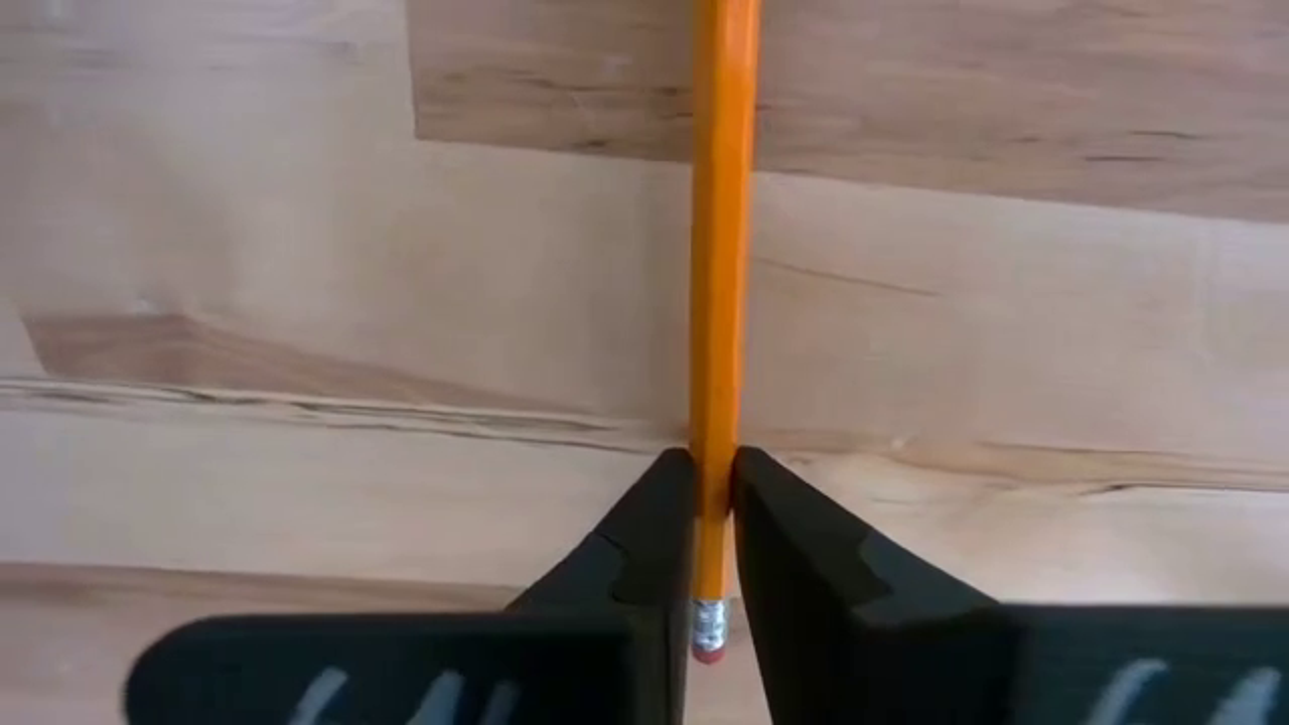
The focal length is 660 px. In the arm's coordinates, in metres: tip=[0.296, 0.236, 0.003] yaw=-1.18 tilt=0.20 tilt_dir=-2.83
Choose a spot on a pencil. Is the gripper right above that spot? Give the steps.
Pencil: at (713, 421)
Where the gripper would land: (716, 431)
Gap right in the picture ~ -0.001 m
Gap up in the picture ~ 0.012 m
Picture right, in the arm's axes = (cos(yaw), sin(yaw)) = (cos(-1.18), sin(-1.18)) = (0.381, -0.925)
Picture up, in the arm's axes = (-sin(yaw), cos(yaw)) = (0.925, 0.381)
Move = gap right * picture right + gap up * picture up = -0.001 * (0.381, -0.925) + 0.012 * (0.925, 0.381) = (0.011, 0.005) m
Target = tip + move = (0.296, 0.236) + (0.011, 0.005) = (0.307, 0.241) m
Distance to move = sqrt(0.011**2 + 0.005**2) = 0.012 m
Lined up (within 0.02 m)? 0.012 < 0.02, so yes
